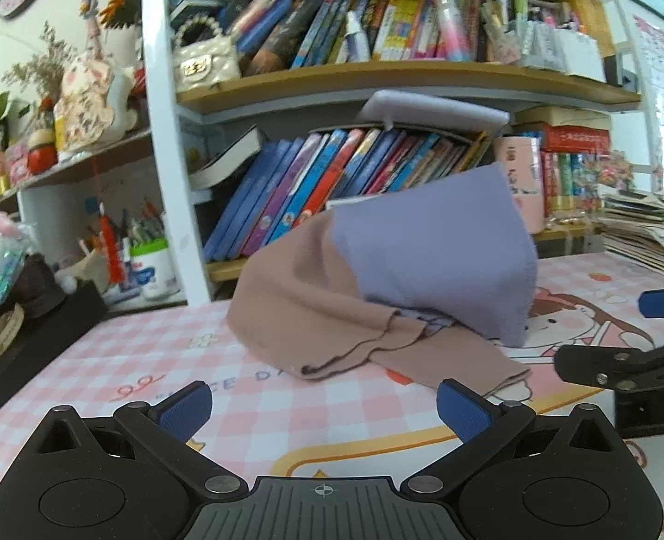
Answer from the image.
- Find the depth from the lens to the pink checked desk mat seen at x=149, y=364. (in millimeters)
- Roughly 331 millimeters.
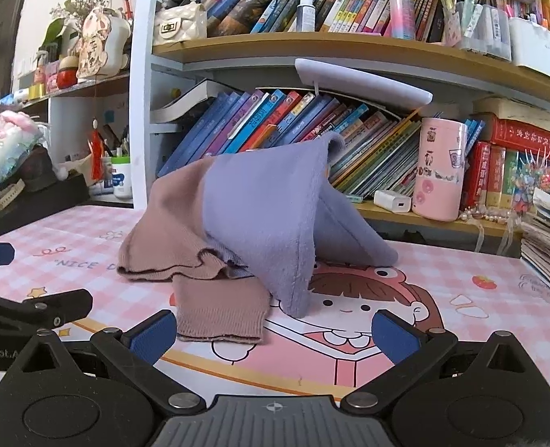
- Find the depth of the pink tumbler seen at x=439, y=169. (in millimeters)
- Roughly 421 millimeters.
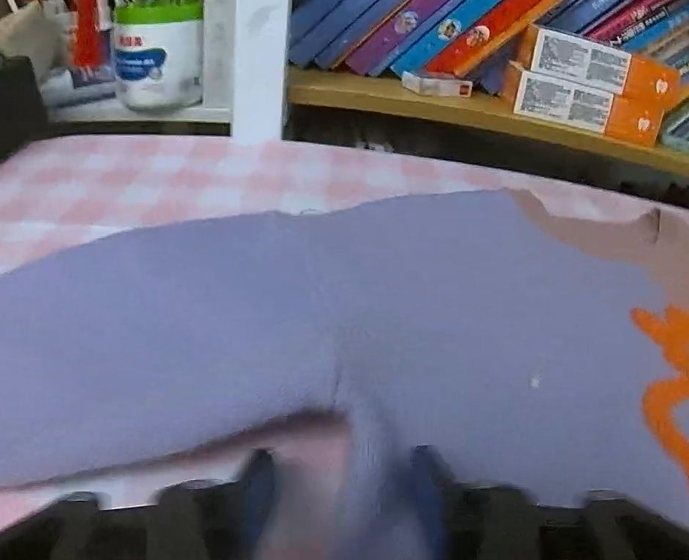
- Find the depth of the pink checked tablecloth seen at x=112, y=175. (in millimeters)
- Roughly 351 millimeters.
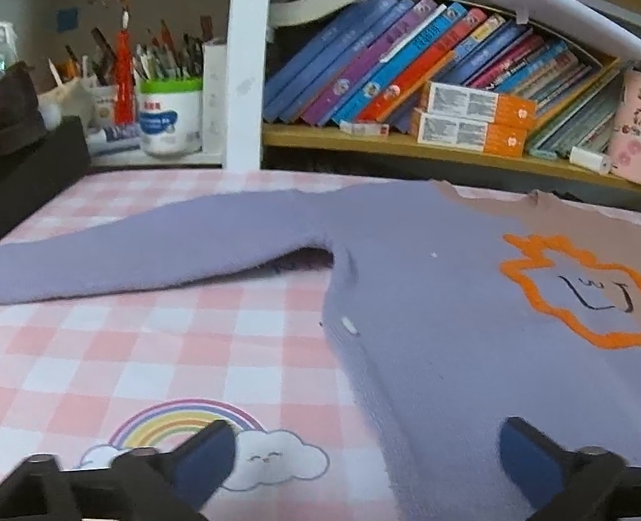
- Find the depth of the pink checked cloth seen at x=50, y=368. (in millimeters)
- Roughly 212 millimeters.
